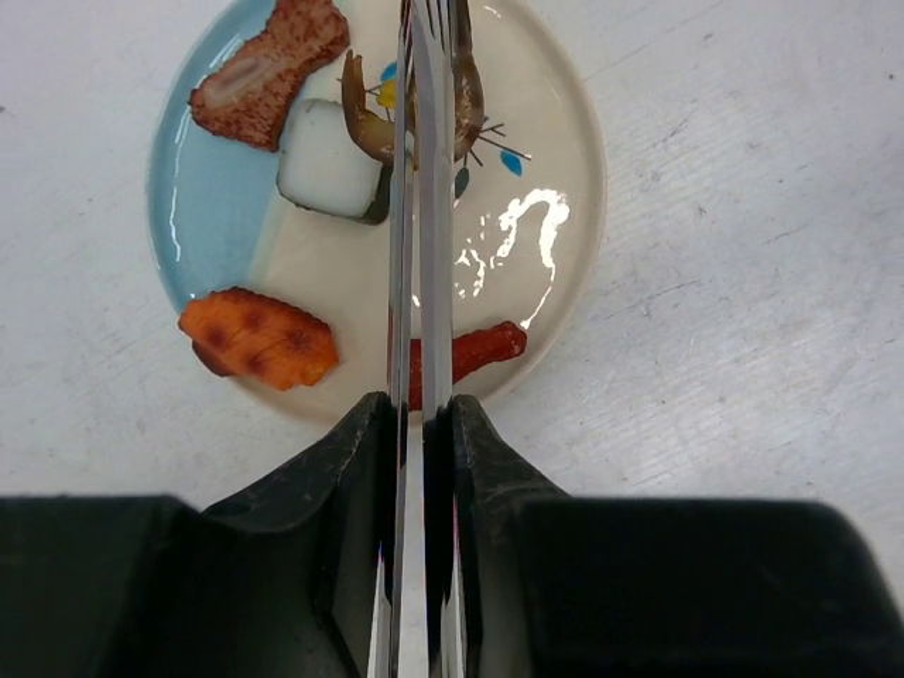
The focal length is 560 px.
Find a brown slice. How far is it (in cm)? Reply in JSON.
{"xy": [246, 332], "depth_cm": 24.2}
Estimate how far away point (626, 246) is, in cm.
23.6
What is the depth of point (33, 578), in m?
0.031
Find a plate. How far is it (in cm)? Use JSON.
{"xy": [531, 182], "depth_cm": 23.3}
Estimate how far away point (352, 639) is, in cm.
8.7
